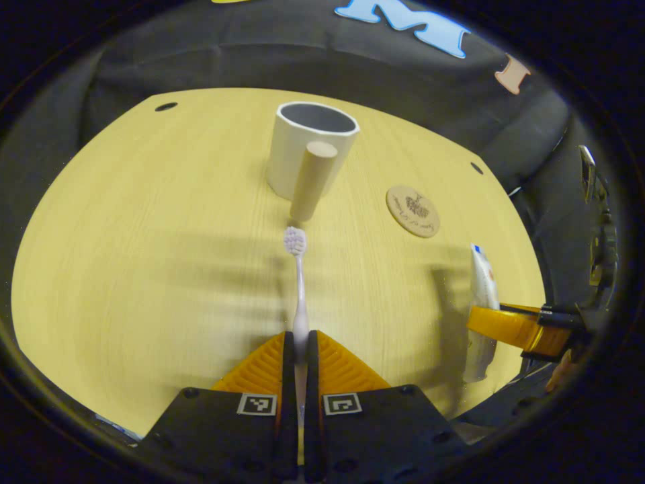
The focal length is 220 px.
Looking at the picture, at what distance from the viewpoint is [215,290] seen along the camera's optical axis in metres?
0.168

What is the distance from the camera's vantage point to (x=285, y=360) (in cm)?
10.4

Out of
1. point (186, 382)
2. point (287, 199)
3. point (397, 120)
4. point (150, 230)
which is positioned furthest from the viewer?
point (397, 120)

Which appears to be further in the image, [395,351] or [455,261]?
[455,261]

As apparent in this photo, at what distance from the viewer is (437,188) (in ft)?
1.173

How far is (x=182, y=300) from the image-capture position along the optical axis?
0.503ft

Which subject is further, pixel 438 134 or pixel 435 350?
pixel 438 134

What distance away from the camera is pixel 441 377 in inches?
7.08

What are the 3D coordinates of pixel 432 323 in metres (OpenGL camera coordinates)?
(0.133, -0.105, -0.213)

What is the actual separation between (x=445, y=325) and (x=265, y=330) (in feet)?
0.698

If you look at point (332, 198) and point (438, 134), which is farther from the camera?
point (438, 134)

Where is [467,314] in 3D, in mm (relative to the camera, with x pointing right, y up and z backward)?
(207, -109, -235)

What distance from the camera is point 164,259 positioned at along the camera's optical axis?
0.545ft

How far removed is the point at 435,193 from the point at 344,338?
0.320m

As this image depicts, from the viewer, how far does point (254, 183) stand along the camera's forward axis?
0.244 metres

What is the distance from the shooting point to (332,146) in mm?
145

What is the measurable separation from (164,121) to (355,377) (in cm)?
51.9

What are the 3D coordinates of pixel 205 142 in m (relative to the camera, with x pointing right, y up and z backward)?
(-0.173, 0.177, -0.263)

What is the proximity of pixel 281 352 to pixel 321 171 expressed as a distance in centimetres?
14.2

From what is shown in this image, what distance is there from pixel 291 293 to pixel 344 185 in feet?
0.580

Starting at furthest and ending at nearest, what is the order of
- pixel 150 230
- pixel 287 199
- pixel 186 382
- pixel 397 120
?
pixel 397 120 → pixel 287 199 → pixel 150 230 → pixel 186 382

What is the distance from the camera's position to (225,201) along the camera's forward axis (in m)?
0.219

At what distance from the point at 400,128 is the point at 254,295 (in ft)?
1.799
